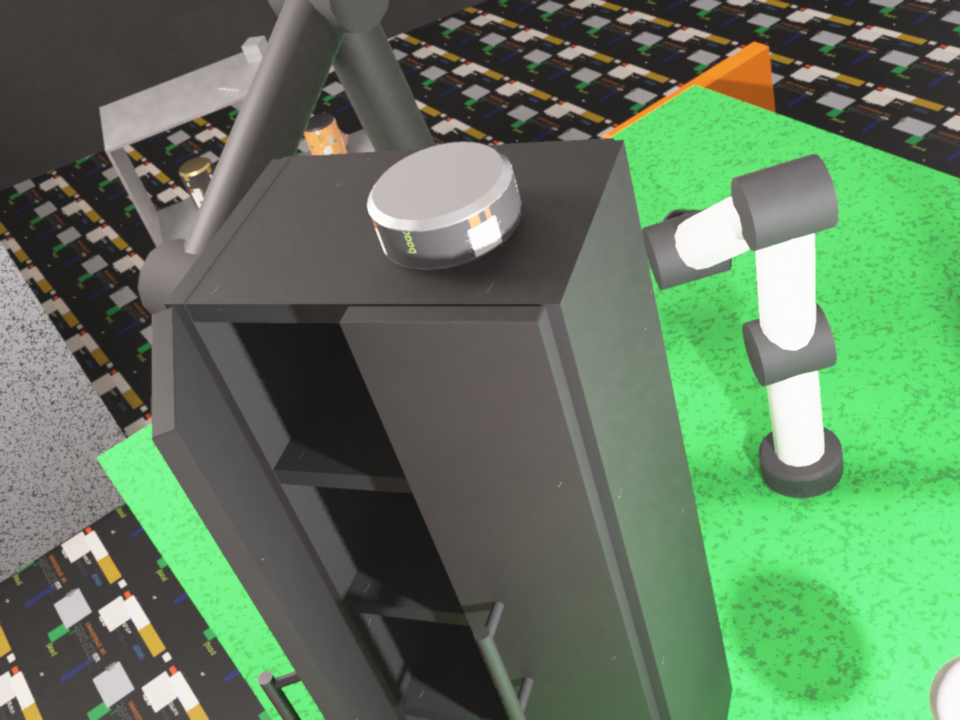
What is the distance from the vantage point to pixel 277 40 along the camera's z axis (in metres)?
1.096

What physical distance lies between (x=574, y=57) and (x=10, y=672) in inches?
101.52

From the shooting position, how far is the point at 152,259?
1.091m

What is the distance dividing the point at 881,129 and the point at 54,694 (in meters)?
2.472

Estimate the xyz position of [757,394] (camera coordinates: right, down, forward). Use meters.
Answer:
(0.327, 0.041, 1.349)

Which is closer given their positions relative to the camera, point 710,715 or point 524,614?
point 524,614

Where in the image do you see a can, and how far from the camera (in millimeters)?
(445, 206), 623 millimeters

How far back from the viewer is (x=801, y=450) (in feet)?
3.909

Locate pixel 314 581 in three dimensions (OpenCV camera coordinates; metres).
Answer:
(-0.118, 0.158, 0.818)

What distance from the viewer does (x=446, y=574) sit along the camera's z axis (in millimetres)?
860

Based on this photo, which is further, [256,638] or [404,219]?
[256,638]

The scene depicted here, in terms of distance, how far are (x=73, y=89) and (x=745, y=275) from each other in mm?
3276

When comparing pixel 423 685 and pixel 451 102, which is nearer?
pixel 423 685

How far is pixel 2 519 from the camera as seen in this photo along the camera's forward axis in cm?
256.5

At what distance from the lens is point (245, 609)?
1300 millimetres

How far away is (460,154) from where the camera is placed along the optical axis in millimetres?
662

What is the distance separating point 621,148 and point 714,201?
3.310 ft

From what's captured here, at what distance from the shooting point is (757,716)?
1045 mm
